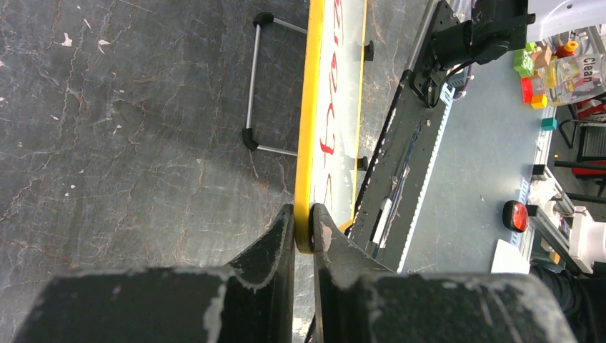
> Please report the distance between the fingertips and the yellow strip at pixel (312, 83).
5.9 centimeters
